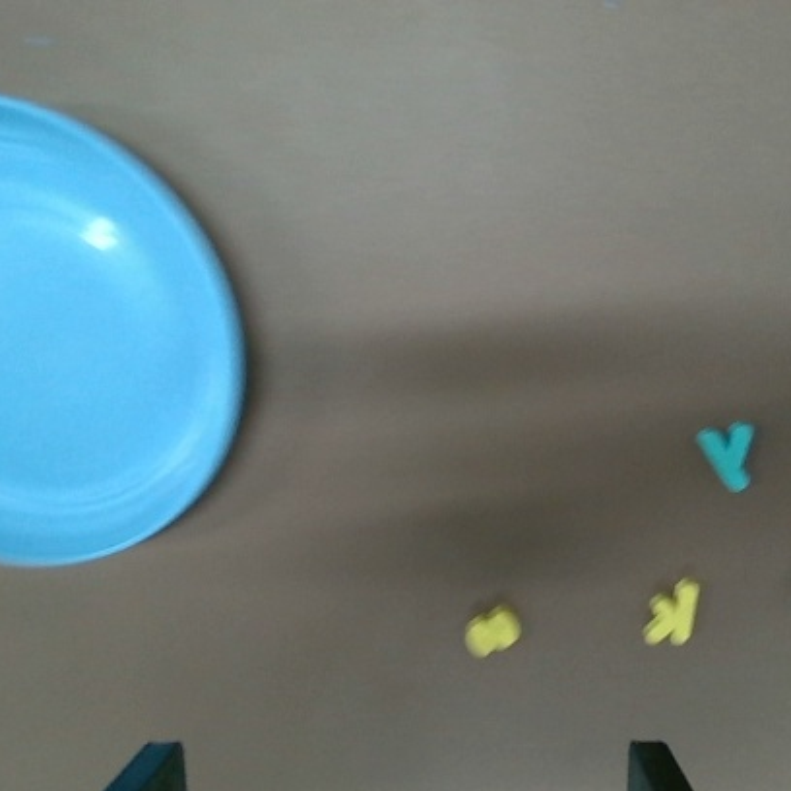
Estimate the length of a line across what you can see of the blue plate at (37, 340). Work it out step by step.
True size ≈ 19.7 cm
Edge pixels: (36, 107), (36, 563)
Apparent size = 563 − 107 = 456 px
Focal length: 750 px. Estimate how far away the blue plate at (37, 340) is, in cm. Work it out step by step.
Depth = focal length × true size / apparent size = 750 × 19.7 / 456 = 32.4 cm
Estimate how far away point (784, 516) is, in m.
0.376
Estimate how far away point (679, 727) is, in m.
0.413
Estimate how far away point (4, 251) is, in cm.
32.0
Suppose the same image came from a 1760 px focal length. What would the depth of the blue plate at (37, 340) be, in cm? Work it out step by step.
Depth = focal length × true size / apparent size = 1760 × 19.7 / 456 = 76.0 cm
